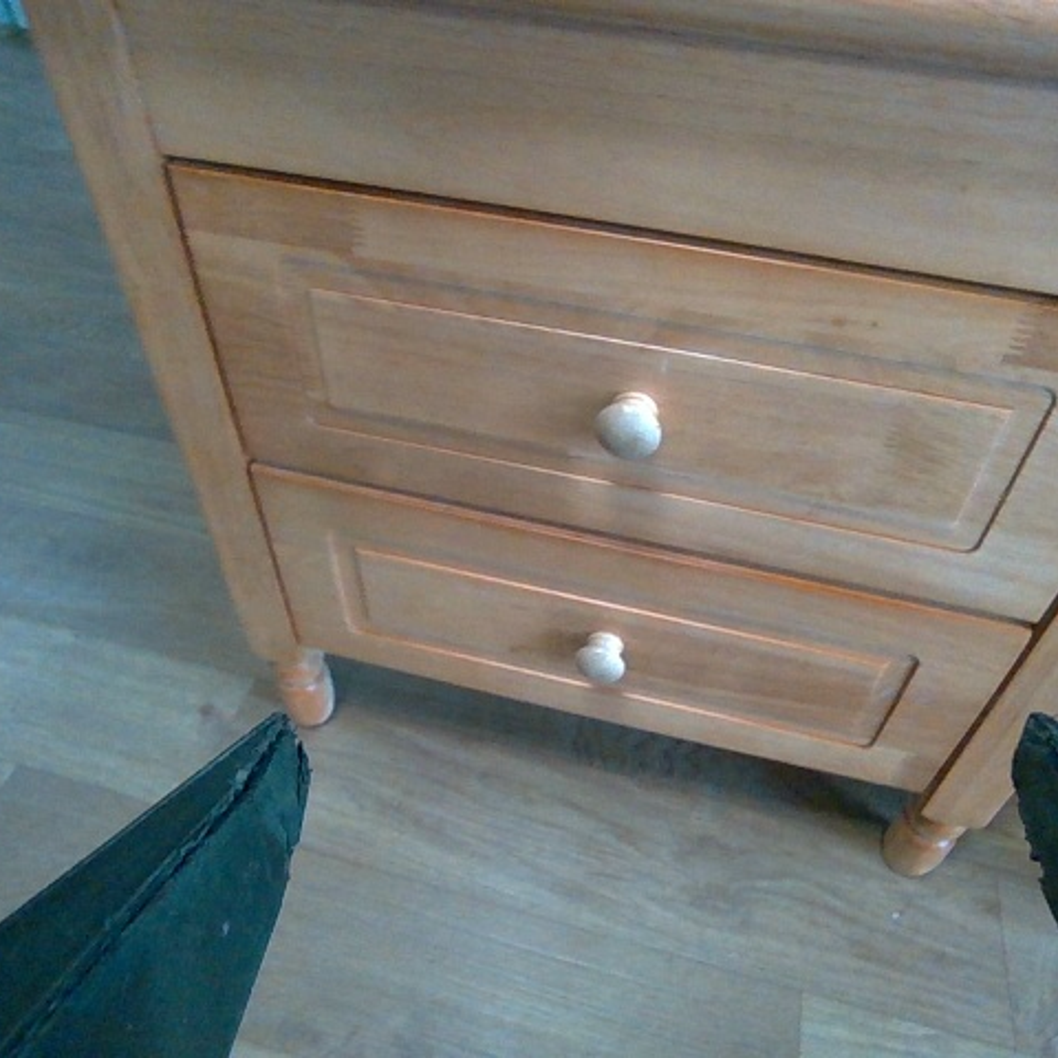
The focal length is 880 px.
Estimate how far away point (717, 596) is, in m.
0.411
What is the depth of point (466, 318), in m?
0.338
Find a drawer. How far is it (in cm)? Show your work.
Pixel: (754, 662)
Opposite edges: (277, 562), (976, 709)
Size in the image = √((976 − 277)² + (709 − 562)²) = 714 px
Actual size ≈ 36.8 cm
Distance = focal length × actual size / size in the image = 880 × 36.8 / 714 = 45.4 cm
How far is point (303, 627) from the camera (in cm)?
52.1
